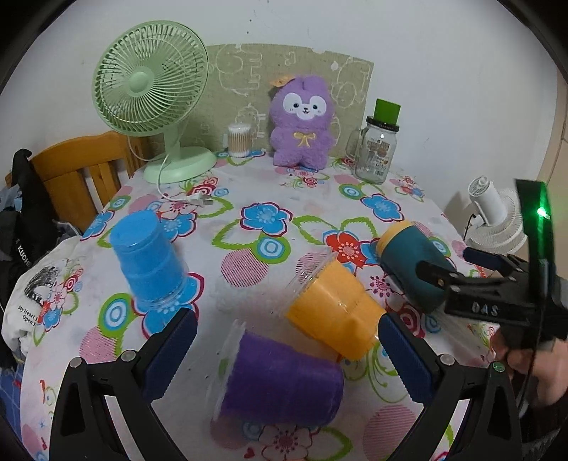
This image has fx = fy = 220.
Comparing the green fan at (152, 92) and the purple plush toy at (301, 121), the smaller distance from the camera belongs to the green fan.
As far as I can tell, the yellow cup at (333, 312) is 15 cm from the camera.
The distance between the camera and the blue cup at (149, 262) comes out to 17 cm.
